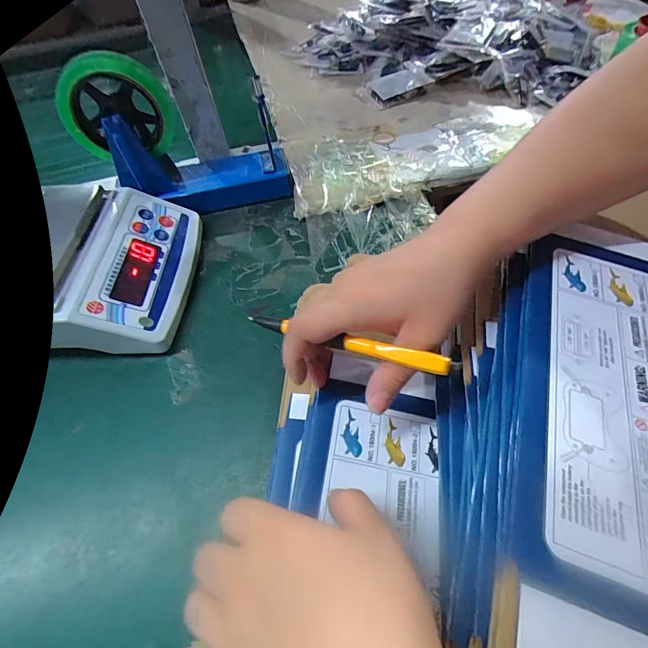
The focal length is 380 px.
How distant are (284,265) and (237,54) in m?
0.663

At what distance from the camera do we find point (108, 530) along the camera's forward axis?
264 millimetres

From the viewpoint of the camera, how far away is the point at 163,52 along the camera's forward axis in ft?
1.219

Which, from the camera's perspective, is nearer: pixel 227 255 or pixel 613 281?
pixel 613 281

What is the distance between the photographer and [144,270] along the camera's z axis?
1.165 ft

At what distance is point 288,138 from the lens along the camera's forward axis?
0.505m

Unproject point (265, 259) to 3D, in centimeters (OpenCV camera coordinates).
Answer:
(-6.3, -6.9, 40.4)

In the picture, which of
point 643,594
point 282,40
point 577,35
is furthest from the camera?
point 282,40

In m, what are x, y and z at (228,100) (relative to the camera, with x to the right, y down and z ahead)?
(-0.220, -0.512, 0.867)

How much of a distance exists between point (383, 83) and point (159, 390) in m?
0.544

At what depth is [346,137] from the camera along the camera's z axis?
0.503 m

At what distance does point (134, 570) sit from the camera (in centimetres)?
25.1

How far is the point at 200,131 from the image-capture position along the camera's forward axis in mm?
445

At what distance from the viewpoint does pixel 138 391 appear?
1.051 ft

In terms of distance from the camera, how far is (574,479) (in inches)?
6.37

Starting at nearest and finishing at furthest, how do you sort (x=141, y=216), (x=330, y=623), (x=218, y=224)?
(x=330, y=623)
(x=141, y=216)
(x=218, y=224)

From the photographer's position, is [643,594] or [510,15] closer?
[643,594]

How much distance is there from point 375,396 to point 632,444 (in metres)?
0.118

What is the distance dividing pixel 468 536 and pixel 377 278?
12.9 cm

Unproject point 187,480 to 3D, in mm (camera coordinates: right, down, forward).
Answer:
(-100, 116, 278)

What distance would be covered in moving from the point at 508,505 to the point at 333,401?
114 millimetres

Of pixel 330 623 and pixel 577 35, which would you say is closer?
pixel 330 623

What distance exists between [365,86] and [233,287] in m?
0.411
